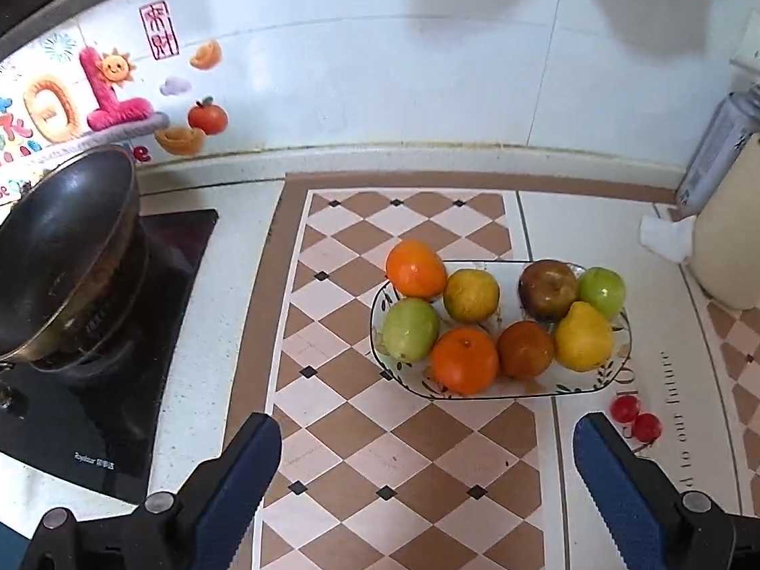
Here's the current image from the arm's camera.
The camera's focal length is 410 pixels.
Operator: If the image were rotated by 180 degrees, would the apple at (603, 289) lie to the left or right of the smooth green fruit at (412, 326)?
Robot: Left
Operator: If the image were wrongly displayed as its mirror image, which way would one look from the large yellow fruit at (584, 334) to find the smooth green fruit at (412, 326), left or right?
Robot: Right
Operator: If the robot shifts sideways to the camera's right, does it go toward or away from the apple?
Robot: Toward
